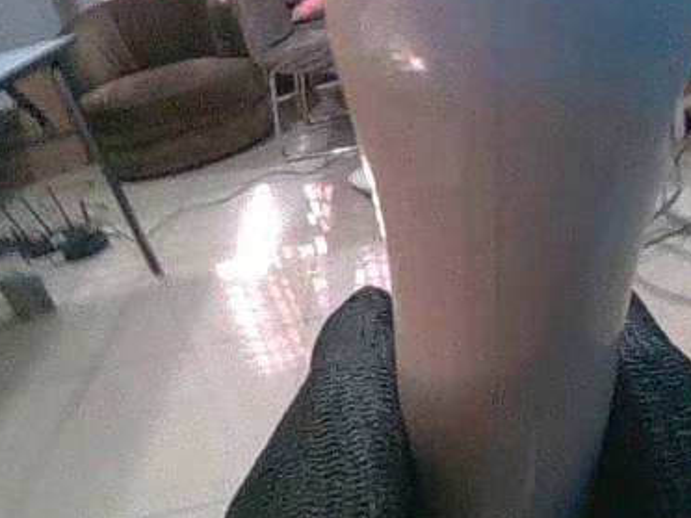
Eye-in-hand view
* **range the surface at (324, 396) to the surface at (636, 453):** 2.9 centimetres
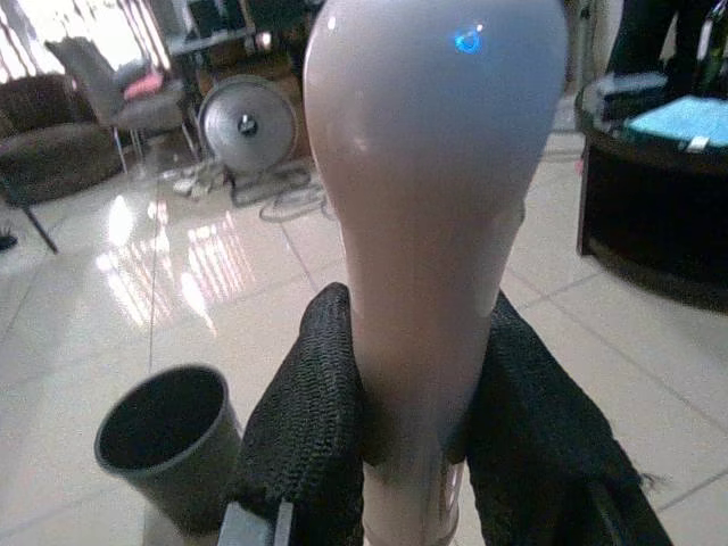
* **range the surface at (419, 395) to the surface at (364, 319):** 1.3 centimetres
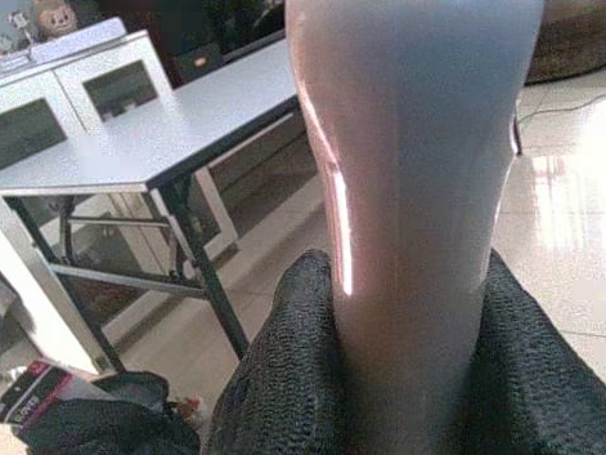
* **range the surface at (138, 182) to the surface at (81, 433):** 52.2 centimetres
